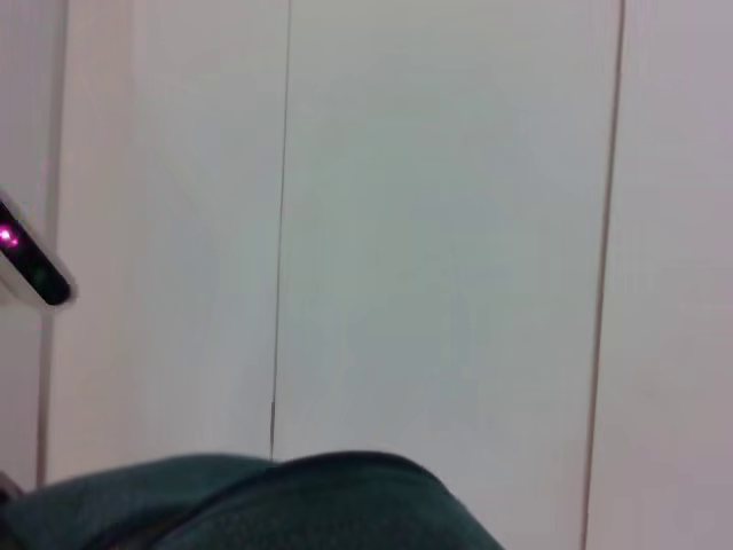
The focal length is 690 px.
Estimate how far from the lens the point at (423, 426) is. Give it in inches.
22.2

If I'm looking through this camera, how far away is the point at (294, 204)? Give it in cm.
69.5

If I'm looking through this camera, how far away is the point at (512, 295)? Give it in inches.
19.5

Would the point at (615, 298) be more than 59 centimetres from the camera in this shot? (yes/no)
no

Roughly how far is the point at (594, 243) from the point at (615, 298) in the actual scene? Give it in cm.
3.8

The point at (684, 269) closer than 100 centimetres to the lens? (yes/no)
yes

